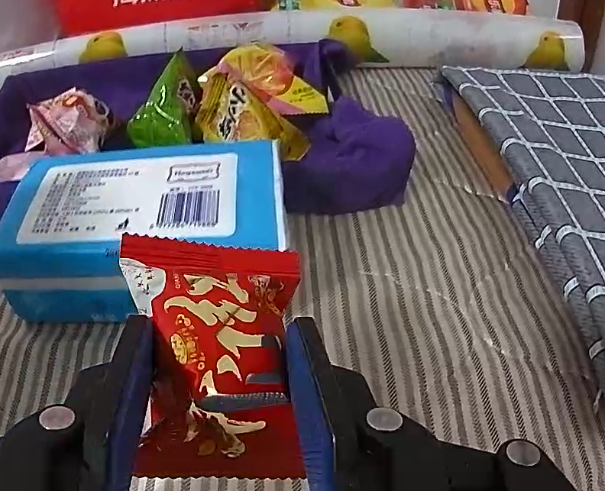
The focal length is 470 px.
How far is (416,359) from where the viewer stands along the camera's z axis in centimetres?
23.3

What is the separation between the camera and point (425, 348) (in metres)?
0.236

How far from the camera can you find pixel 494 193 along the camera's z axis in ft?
1.079

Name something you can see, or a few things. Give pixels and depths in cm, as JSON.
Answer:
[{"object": "blue tissue box", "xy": [136, 217], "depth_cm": 21.9}, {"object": "green packet", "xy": [166, 110], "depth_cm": 32.9}, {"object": "fruit-printed roll", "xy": [441, 30], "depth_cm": 44.0}, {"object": "red snack packet", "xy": [220, 331], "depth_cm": 11.6}, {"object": "purple towel", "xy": [365, 156], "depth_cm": 29.2}]

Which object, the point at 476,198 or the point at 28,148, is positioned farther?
the point at 28,148

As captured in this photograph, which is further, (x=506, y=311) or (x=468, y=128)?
(x=468, y=128)

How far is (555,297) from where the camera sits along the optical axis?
0.259m

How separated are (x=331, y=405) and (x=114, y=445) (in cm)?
4.1

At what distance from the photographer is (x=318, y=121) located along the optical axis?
14.39 inches

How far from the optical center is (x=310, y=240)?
29.2 cm

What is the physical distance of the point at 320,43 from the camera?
0.411m

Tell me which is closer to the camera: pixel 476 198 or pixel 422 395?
pixel 422 395

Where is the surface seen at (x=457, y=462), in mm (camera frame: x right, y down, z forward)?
(30, 40, 77)

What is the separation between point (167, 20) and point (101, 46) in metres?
0.086

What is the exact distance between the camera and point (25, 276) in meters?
0.211

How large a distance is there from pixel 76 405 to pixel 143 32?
429mm

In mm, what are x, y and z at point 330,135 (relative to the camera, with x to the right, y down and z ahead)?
(22, -82, 348)

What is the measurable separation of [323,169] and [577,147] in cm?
21.6
